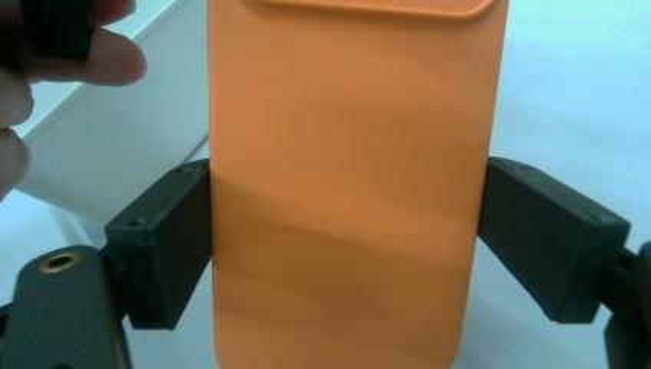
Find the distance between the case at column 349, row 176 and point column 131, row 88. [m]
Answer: 0.206 meters
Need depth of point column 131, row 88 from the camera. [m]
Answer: 0.223 meters
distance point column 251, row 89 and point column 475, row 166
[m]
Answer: 0.058 meters
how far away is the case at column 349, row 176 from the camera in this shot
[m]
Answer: 0.082 meters
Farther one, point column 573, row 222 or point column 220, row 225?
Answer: Point column 220, row 225
